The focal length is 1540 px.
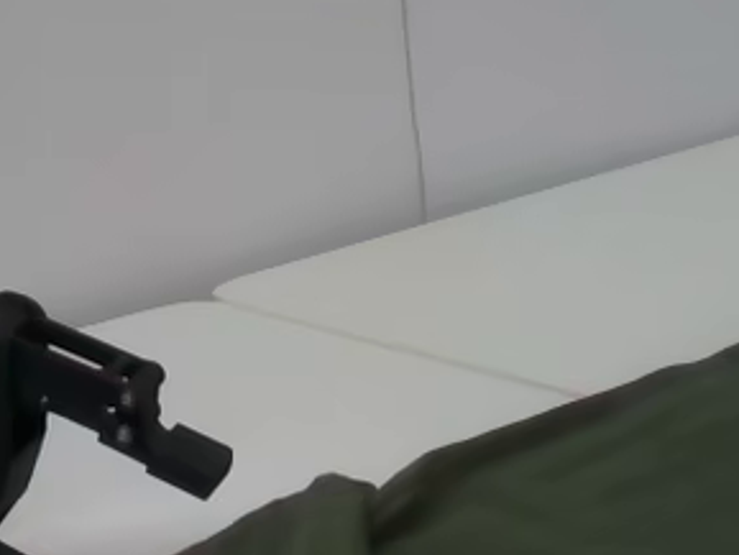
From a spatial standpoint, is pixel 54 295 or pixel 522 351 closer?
pixel 522 351

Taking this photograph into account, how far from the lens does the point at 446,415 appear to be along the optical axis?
2.130 feet

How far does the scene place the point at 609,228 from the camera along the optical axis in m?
0.948

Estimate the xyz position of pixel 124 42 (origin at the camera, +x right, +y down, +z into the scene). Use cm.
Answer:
(-14.0, -13.5, 87.7)

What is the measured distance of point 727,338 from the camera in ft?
2.342

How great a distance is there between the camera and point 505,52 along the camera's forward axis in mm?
1046

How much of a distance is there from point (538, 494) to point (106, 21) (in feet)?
1.429

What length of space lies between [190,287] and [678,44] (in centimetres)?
42.3

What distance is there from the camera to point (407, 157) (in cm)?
101.4

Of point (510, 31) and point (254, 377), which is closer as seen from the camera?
point (254, 377)

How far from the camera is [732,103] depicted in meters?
1.174

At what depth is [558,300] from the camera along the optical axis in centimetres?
80.7

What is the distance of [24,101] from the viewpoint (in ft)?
2.776

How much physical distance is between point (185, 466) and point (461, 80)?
63.6cm

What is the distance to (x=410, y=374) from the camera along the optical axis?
0.709 metres

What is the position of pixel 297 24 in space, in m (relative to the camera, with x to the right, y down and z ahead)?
(-0.044, -0.155, 0.945)

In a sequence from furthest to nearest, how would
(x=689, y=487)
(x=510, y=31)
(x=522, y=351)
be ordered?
(x=510, y=31) → (x=522, y=351) → (x=689, y=487)

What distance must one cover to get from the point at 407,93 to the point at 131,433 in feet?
2.014

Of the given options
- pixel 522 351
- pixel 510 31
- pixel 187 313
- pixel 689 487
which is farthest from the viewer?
pixel 510 31

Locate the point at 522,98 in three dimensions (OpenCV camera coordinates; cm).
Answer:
(10.4, -12.2, 106.3)

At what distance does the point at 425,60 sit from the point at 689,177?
19.8 centimetres

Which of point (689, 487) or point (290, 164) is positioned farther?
point (290, 164)

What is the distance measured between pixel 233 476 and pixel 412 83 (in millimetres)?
456
